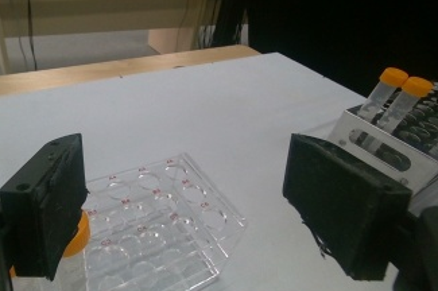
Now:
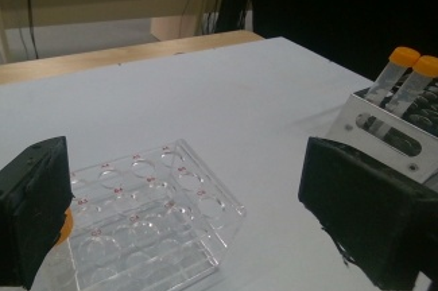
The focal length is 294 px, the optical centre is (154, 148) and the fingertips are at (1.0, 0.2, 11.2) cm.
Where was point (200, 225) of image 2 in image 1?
[203, 236]
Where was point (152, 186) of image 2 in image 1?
[158, 198]
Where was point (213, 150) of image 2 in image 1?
[213, 162]
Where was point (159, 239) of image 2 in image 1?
[164, 248]
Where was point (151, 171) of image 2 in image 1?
[156, 183]
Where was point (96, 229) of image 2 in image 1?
[105, 239]
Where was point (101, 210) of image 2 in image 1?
[109, 220]
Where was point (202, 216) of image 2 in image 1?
[205, 227]
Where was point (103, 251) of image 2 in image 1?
[111, 259]
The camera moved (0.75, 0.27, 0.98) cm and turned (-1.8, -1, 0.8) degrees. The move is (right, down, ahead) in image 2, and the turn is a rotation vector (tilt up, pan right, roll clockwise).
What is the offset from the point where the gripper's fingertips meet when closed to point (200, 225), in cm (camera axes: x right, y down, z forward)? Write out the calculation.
Match in image 1: (203, 236)
Lens distortion: small
Without the rotation = (203, 236) rotated by (1.8, 1, -0.8) degrees = (209, 226)
Shift in x = 209 − 200 = 9 px, too small to triangulate
Estimated depth ≈ 17.7 cm
Right of the camera = (x − centre x) × depth ÷ focal length = (200 − 154) × 17.7 ÷ 294 = 2.8 cm
Down from the camera = (y − centre y) × depth ÷ focal length = (225 − 148) × 17.7 ÷ 294 = 4.6 cm
From the fingertips = (right, down, depth) − fingertips = (2.8, 4.6, 17.7) − (1.0, 0.2, 11.2) = (1.8, 4.4, 6.5) cm
Between the fingers? no
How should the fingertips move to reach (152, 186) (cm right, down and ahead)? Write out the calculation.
Match in image 1: (158, 198)
Lens distortion: small, but the parallax is too slight for a reliable depth
Estimated depth ≈ 19.7 cm
Right of the camera = (x − centre x) × depth ÷ focal length = (152 − 154) × 19.7 ÷ 294 = -0.1 cm
Down from the camera = (y − centre y) × depth ÷ focal length = (186 − 148) × 19.7 ÷ 294 = 2.5 cm
From the fingertips = (right, down, depth) − fingertips = (-0.1, 2.5, 19.7) − (1.0, 0.2, 11.2) = (-1.1, 2.3, 8.5) cm
Between the fingers? no
